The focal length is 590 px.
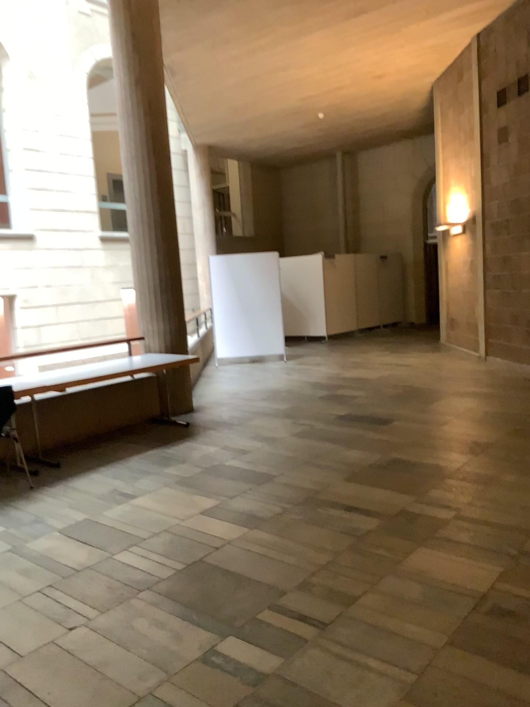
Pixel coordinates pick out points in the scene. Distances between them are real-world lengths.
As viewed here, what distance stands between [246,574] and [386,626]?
78 centimetres

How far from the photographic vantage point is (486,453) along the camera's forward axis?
452cm

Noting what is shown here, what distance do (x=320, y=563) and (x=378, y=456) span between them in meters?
1.81

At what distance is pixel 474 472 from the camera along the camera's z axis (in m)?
4.15

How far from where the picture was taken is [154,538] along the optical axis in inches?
135

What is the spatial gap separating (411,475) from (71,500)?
7.86 feet

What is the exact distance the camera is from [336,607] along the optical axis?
2.59m

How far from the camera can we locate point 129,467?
15.8 ft

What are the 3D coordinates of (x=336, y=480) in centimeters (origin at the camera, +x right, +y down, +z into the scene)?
(50, 92, 421)

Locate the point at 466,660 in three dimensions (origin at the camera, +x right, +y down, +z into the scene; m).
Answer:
(0.75, 1.15, 2.20)

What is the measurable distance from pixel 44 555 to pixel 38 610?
609mm

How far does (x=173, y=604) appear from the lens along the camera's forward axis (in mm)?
2705

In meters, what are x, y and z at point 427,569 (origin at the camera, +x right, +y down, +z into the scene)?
(0.78, 1.05, 2.86)

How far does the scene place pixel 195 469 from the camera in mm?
4676

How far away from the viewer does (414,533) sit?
3.28 metres

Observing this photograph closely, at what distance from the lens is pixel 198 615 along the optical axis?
102 inches
